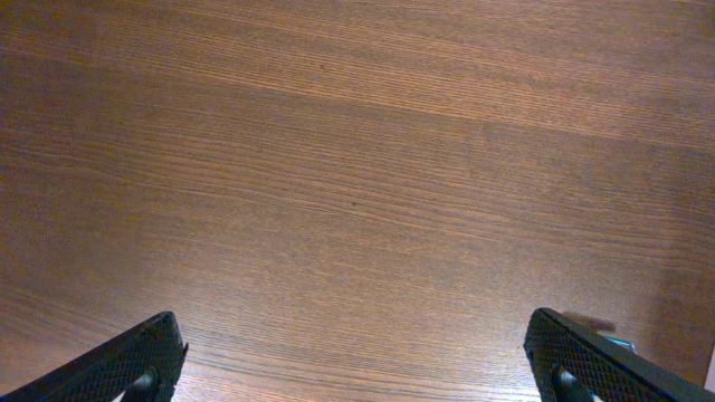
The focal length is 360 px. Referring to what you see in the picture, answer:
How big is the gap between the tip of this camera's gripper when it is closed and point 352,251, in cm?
23.3

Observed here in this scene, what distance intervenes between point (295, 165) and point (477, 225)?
0.171 m

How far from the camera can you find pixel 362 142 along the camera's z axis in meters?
0.324

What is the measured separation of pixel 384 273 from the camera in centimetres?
32.7

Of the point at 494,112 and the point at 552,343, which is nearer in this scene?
the point at 552,343

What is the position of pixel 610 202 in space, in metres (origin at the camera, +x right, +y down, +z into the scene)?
(0.220, 0.001, 0.314)

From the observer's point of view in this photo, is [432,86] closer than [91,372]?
No

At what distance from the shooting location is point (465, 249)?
0.322 meters

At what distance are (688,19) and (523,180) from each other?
0.192 m

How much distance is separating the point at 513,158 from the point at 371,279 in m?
0.165

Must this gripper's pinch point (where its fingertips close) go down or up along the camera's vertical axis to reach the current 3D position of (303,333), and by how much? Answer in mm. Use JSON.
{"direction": "down", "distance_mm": 87}

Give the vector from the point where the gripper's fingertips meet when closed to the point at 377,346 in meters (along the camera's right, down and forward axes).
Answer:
(0.018, 0.098, 0.235)

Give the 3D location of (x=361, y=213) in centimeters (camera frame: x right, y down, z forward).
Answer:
(0.3, 1.1, 32.6)

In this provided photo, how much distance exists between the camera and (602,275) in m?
0.317

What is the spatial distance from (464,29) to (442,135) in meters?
0.094

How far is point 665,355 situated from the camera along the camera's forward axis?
0.316 m

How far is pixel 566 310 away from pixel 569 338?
0.287 metres

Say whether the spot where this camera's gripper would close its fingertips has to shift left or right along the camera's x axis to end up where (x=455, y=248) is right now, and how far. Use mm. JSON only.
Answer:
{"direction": "right", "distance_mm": 87}

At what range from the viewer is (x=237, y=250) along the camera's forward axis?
33.4 centimetres

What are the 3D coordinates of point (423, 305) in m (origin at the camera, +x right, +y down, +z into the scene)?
(0.059, 0.093, 0.326)

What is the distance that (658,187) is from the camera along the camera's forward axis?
31.1 cm

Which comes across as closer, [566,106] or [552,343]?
[552,343]

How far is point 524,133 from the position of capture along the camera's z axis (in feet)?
1.036

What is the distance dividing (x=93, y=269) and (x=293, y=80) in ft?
0.856

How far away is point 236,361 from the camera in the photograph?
338 mm
